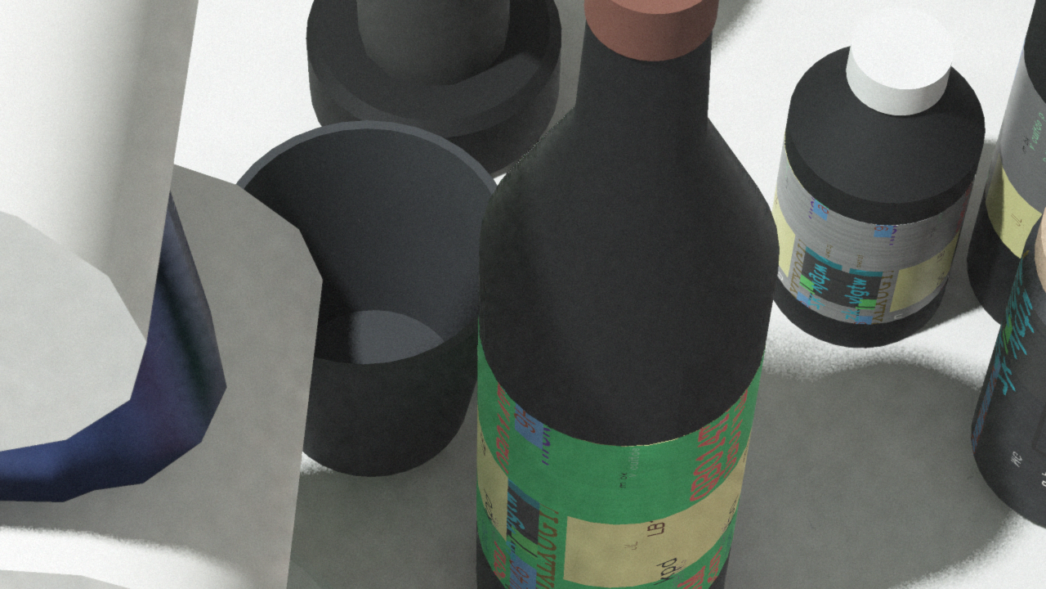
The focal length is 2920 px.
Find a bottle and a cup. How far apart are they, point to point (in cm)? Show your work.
Bottle: at (875, 182), depth ≈ 86.6 cm
Cup: at (384, 285), depth ≈ 93.0 cm
Difference in the image plane ≈ 15.2 cm
Depth difference = 93.0 - 86.6 = 6.4 cm
Distance = sqrt(difference in the image plane^2 + depth difference^2) = sqrt(15.2^2 + 6.4^2) = 16.5 cm
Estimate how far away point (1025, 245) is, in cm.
83.6
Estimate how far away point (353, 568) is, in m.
0.894
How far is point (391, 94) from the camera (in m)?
0.946
